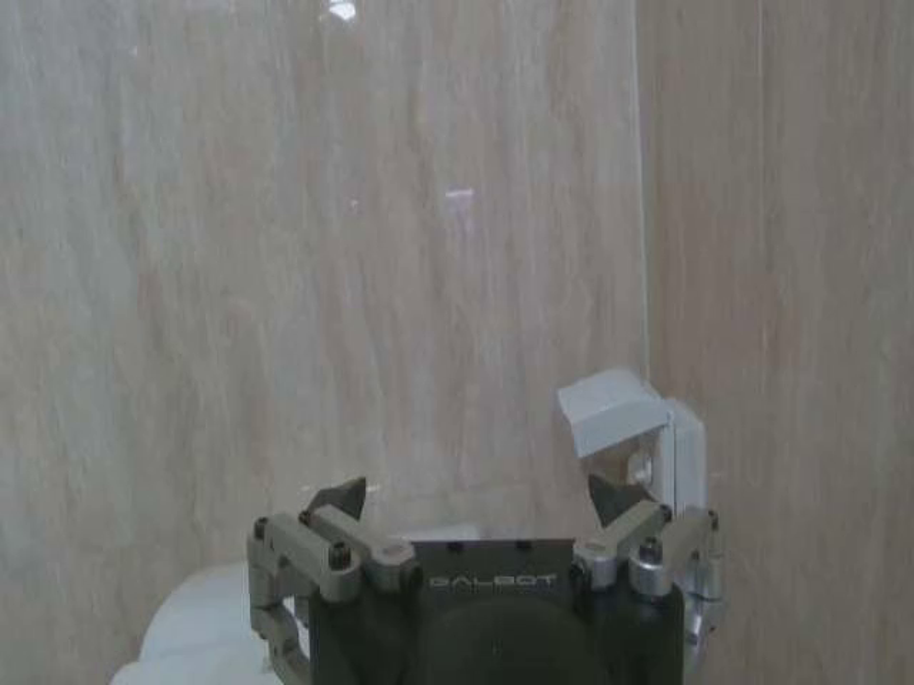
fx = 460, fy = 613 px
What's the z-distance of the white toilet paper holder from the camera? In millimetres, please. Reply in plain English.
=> The white toilet paper holder sits about 550mm away.
